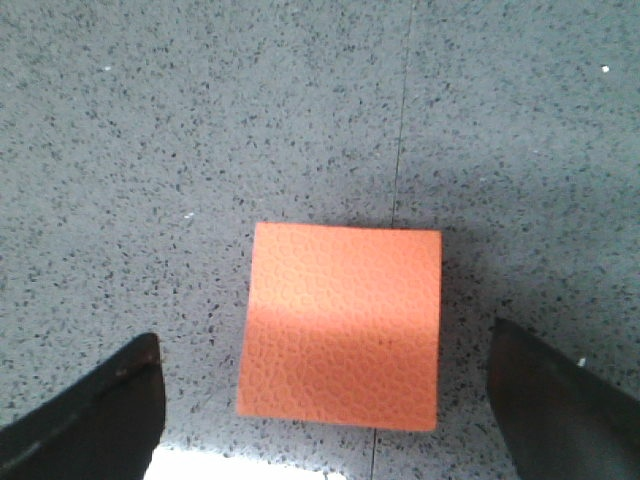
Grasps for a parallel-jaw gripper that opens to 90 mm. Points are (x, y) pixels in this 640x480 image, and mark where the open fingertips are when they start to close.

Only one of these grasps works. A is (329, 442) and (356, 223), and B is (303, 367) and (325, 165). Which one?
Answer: A

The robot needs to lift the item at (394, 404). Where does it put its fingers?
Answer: [[235, 319], [461, 334]]

